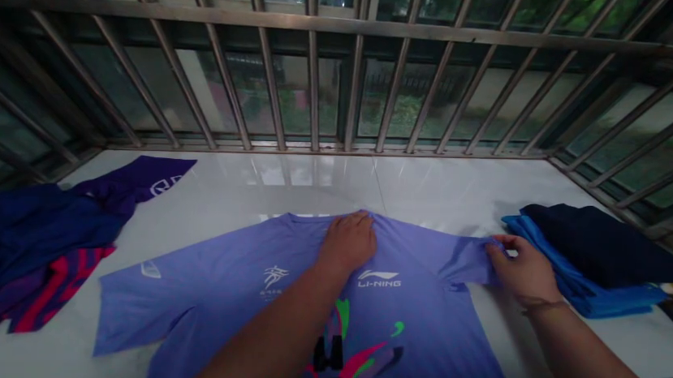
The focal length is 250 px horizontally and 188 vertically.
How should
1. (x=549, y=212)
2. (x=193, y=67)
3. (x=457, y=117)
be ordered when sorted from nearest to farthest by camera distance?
(x=549, y=212) < (x=457, y=117) < (x=193, y=67)

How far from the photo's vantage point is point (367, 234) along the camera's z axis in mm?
503

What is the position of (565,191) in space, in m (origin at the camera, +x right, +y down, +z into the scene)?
(0.685, 0.009, 0.705)

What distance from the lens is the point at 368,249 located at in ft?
1.58

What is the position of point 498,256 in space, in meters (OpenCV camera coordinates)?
(0.283, 0.157, 0.431)

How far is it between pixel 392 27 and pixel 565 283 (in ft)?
2.38

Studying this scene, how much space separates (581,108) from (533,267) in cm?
73.4

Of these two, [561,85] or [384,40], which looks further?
[561,85]

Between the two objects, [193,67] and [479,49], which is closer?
[479,49]

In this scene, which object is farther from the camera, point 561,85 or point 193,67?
point 193,67

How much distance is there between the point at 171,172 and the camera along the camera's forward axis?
69.7 cm

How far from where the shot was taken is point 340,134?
80.7 centimetres

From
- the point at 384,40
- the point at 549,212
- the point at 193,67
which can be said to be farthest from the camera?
the point at 193,67

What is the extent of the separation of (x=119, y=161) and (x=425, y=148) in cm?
89.2

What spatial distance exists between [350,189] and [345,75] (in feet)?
1.65

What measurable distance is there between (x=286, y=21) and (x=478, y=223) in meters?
1.10

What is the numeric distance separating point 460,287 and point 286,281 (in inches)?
12.29

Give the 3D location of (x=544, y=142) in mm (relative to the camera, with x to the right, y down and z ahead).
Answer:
(727, -213, 815)

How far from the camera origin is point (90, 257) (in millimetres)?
495

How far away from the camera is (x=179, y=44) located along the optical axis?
0.61 m

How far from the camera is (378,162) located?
836 mm

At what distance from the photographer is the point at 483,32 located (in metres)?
0.48

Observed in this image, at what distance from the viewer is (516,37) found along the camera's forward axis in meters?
0.49
